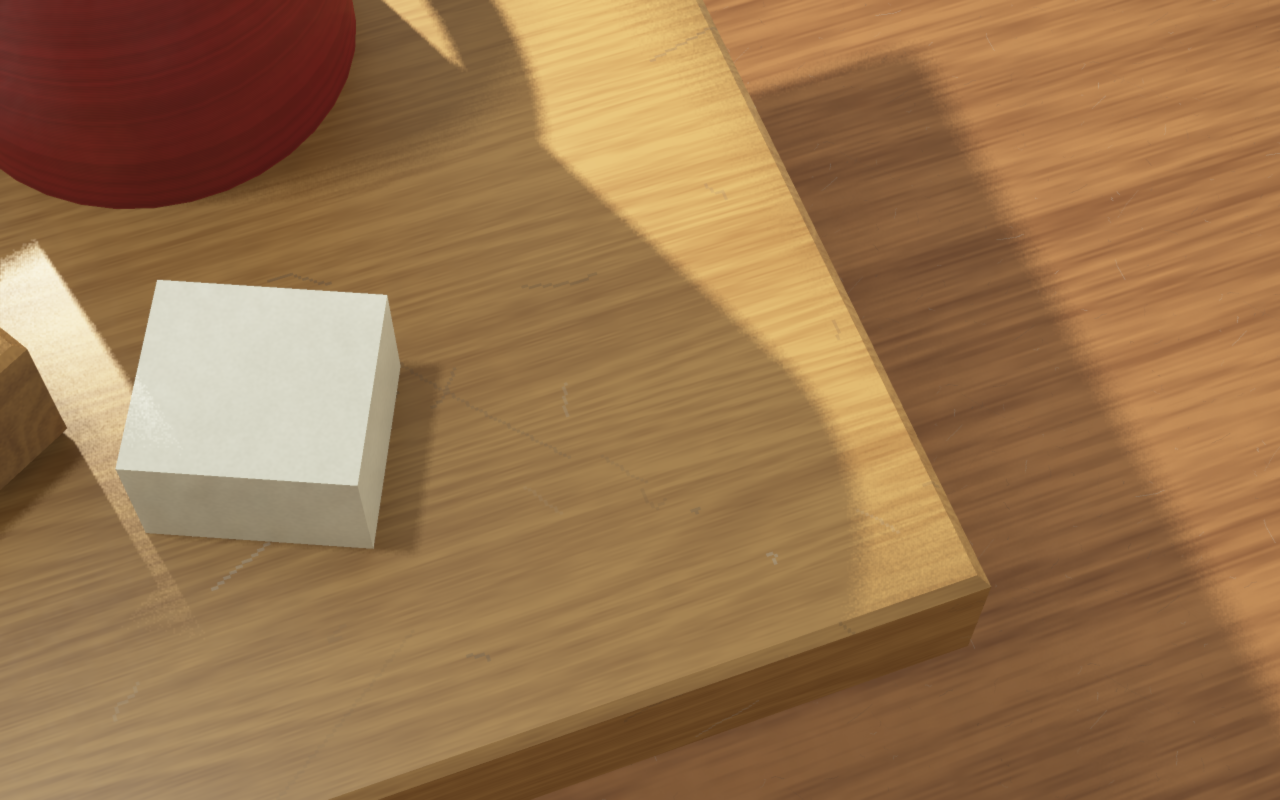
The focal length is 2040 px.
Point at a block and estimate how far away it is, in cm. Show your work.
Pixel: (261, 414)
Edge pixels: (130, 404), (391, 422)
Span in the image = √((391 − 130)² + (422 − 404)²) = 262 px
Actual span ≈ 4.2 cm
Depth = focal length × actual span ÷ span in the image = 2040 × 4.2 ÷ 262 = 32.7 cm
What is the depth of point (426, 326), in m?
0.358
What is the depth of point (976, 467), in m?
1.066
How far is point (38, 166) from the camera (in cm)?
36.2
